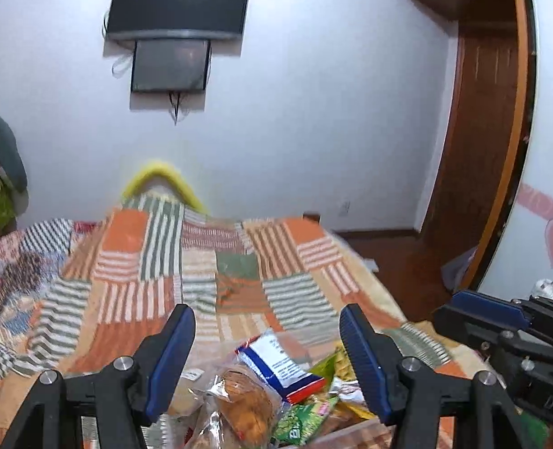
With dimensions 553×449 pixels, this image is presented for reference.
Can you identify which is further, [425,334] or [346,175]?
[346,175]

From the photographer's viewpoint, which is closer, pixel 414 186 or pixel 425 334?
pixel 425 334

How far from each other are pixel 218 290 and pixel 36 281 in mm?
649

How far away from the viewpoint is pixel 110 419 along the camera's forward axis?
49 mm

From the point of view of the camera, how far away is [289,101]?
1511mm

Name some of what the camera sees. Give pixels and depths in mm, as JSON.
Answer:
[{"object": "wooden door", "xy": [480, 136], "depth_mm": 1560}, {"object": "green pack", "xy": [299, 420], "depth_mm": 195}]

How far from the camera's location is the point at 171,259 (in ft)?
2.023

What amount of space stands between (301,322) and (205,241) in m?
0.371

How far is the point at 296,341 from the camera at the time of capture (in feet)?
1.311

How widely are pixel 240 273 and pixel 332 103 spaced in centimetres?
136.2

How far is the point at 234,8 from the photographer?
3.669ft

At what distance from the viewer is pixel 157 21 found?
3.350 ft

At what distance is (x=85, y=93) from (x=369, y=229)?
2.191 meters

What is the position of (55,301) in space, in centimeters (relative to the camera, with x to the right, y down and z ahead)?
(-46.6, 15.7, 42.9)

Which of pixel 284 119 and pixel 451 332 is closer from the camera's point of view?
pixel 451 332

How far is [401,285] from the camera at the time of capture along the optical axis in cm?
159.8

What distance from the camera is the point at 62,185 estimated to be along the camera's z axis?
1.236m

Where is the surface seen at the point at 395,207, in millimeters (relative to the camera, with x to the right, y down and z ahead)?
(987, -148, 2159)
